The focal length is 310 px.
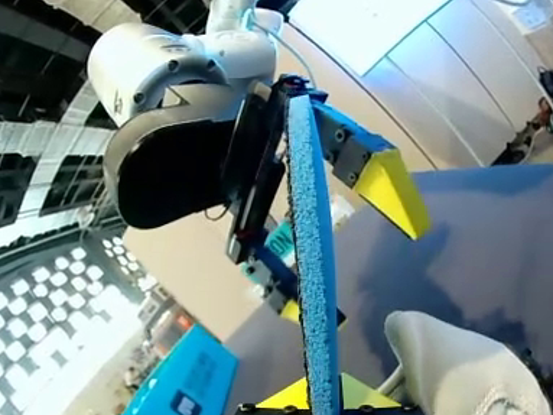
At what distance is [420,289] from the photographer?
0.308 metres

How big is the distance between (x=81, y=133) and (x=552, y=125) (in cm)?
635.2

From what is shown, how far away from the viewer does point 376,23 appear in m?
1.505

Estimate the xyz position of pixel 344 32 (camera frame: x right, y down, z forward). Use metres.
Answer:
(0.360, -1.100, 1.641)

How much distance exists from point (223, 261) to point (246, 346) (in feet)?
5.921

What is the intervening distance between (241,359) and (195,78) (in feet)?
2.078

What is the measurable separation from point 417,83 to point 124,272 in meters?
5.608

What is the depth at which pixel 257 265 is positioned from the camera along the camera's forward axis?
207 millimetres

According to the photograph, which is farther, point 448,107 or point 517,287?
point 448,107

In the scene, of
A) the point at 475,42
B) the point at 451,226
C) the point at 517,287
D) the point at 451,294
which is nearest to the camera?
the point at 517,287

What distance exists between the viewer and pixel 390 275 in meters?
0.399

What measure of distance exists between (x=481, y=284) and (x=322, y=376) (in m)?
0.240

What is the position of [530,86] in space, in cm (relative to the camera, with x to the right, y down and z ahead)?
(198.5, -113.8, 173.0)

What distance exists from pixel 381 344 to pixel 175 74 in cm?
31.9

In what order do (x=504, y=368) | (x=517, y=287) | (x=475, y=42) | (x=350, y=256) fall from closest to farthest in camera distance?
(x=504, y=368), (x=517, y=287), (x=350, y=256), (x=475, y=42)

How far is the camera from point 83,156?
508.6 cm

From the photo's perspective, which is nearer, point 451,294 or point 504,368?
point 504,368

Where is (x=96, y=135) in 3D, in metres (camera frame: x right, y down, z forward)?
(-3.374, -1.449, 4.864)

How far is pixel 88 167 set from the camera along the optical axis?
5271mm

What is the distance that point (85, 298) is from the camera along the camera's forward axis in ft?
16.588

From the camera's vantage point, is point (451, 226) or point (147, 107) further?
point (451, 226)

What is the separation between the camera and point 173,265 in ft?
8.413

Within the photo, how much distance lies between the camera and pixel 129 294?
5.171 m
